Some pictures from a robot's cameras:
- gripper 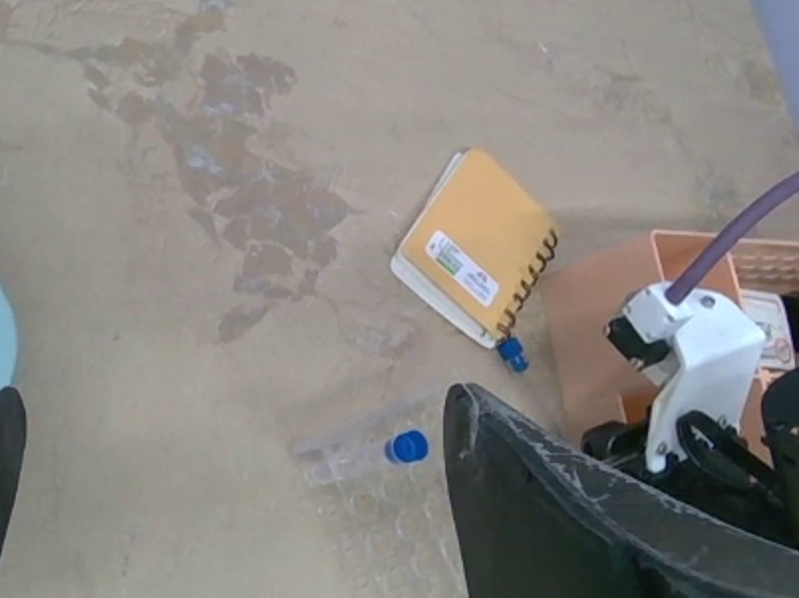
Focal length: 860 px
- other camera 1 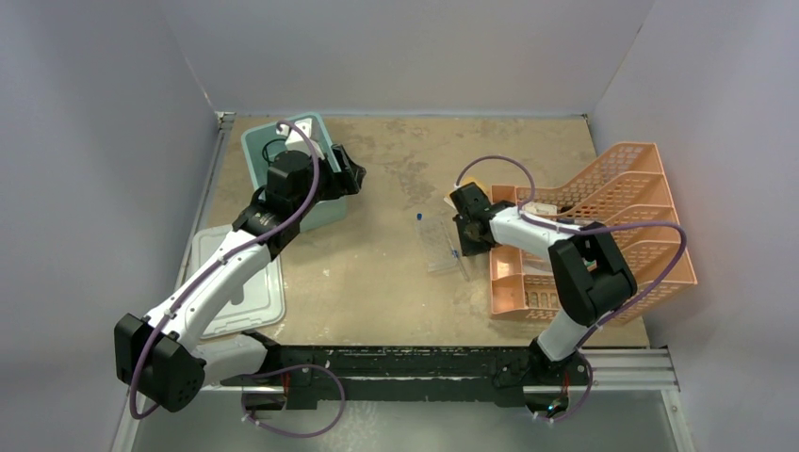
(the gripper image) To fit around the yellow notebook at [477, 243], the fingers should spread 8.5cm.
